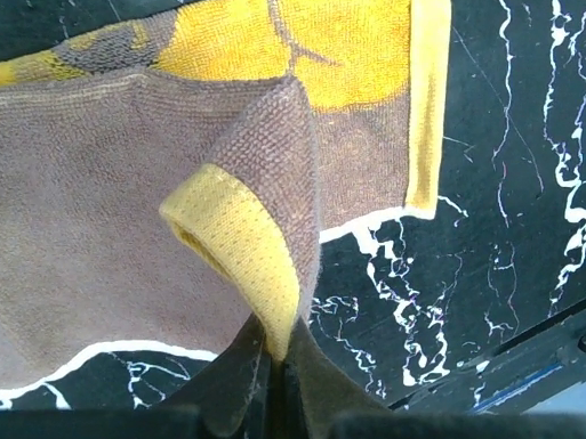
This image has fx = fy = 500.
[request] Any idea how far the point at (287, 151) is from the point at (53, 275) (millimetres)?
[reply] I'd say 144 millimetres.
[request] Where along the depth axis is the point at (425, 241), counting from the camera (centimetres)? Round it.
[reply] I'd say 30 centimetres.
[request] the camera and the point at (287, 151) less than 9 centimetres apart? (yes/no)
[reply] No
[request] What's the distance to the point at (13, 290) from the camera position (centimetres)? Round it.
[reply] I'd say 21 centimetres.
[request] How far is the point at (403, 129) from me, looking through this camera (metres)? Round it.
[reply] 0.24 metres or so.
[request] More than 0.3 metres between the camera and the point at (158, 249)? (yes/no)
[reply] No
